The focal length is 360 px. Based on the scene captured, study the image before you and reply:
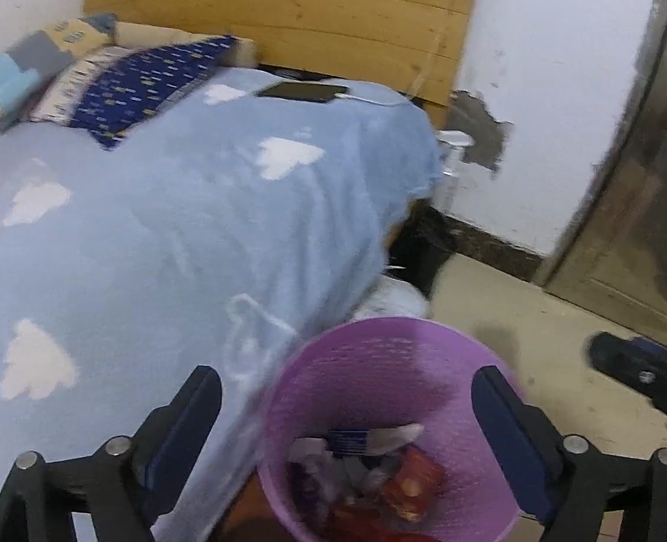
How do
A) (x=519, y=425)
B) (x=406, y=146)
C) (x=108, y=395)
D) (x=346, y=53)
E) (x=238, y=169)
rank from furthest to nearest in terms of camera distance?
(x=346, y=53), (x=406, y=146), (x=238, y=169), (x=108, y=395), (x=519, y=425)

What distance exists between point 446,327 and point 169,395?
0.233 m

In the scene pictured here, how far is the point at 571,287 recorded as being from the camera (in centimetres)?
78.3

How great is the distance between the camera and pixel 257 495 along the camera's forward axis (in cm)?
38.6

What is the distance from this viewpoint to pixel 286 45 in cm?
67.8

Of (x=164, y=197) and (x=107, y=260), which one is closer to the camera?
(x=107, y=260)

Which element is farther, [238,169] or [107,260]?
[238,169]

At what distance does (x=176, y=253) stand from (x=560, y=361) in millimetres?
796

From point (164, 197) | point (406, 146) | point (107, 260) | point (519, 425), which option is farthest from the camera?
point (406, 146)

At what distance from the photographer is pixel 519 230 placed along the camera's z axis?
2.597 ft

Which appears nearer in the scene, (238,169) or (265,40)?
(238,169)

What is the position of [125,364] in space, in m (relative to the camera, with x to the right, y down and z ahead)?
(-0.170, 0.075, 0.249)

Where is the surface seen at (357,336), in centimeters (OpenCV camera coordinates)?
(2.0, 5.5, 29.9)

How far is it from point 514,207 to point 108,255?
804mm

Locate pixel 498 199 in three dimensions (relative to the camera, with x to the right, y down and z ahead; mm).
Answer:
(385, -168, 768)

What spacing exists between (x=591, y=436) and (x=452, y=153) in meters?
0.674

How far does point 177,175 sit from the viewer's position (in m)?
0.421

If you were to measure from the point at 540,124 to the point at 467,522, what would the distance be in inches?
28.16

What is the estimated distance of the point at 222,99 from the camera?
57.5cm

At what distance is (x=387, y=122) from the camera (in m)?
0.504

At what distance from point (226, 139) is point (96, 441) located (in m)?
0.420

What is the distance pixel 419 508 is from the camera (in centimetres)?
30.5

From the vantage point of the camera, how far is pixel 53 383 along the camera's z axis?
0.716 ft
